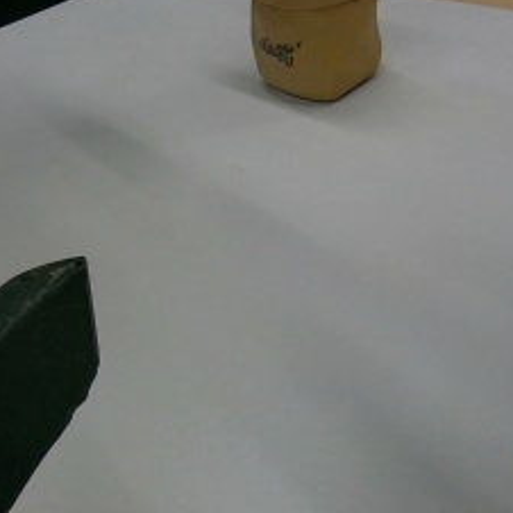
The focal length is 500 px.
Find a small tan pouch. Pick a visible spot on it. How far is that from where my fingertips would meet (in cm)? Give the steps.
Where the fingertips would meet: at (328, 269), depth ≈ 11.2 cm
Small tan pouch: at (316, 35), depth ≈ 28.2 cm
Ahead = object depth - fingertip depth = 28.2 - 11.2 = 17.0 cm
Right of the fingertips ≈ 0.7 cm
Down from the fingertips ≈ -12.4 cm
Distance = sqrt(ahead^2 + right^2 + down^2) = sqrt(17.0^2 + 0.7^2 + (-12.4)^2) = 21.1 cm
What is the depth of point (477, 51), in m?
0.331
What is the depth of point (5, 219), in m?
0.279
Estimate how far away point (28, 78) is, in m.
0.427
